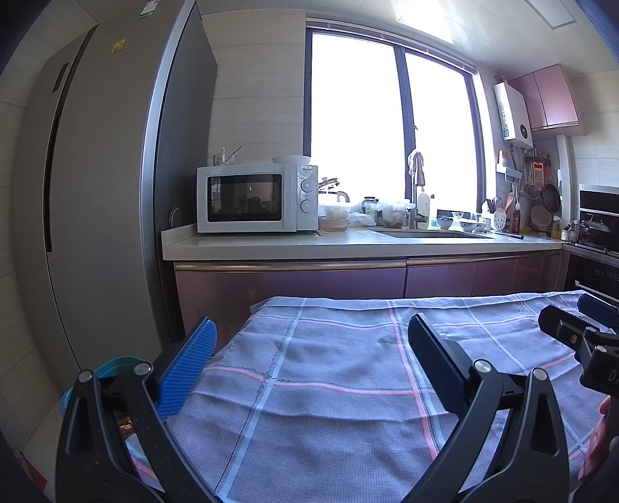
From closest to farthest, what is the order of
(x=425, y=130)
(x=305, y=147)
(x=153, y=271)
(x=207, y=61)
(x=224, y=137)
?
(x=153, y=271) < (x=207, y=61) < (x=224, y=137) < (x=305, y=147) < (x=425, y=130)

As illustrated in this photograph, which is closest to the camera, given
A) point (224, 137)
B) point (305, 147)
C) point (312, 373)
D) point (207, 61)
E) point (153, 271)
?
point (312, 373)

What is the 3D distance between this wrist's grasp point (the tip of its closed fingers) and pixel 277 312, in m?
0.303

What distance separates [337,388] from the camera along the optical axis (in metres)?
0.230

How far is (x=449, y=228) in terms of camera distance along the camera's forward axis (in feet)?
4.298

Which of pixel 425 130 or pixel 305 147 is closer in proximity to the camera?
pixel 305 147

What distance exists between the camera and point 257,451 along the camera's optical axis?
143mm

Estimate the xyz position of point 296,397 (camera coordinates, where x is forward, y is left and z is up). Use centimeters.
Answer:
(21.5, 1.6, -15.4)

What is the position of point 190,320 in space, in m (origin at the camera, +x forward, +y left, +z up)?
(0.668, 0.388, -0.224)

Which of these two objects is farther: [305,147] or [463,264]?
[305,147]

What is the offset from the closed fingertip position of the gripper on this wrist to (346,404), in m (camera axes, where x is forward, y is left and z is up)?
(0.075, -0.036, -0.123)

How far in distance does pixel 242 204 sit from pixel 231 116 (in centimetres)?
63.0

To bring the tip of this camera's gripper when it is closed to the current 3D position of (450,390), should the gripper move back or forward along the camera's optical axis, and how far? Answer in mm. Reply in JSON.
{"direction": "back", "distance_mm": 67}

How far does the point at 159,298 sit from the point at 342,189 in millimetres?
1018

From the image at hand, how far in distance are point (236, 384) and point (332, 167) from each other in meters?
1.292

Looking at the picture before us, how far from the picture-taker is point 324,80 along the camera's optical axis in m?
1.228

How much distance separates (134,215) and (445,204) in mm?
1765

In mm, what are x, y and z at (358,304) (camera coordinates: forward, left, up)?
(448, -91, -105)

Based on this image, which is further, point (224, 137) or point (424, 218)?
point (424, 218)

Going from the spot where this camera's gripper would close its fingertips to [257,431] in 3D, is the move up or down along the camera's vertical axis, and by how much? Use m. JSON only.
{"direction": "down", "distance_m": 0.129}

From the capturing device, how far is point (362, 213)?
125.8cm

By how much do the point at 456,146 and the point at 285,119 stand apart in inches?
50.22

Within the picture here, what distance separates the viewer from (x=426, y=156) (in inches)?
55.99

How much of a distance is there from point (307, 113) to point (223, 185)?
0.722 m

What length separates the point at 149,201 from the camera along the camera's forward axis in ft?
1.810

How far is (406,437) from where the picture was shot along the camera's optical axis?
154 millimetres

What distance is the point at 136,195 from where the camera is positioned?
0.491 meters
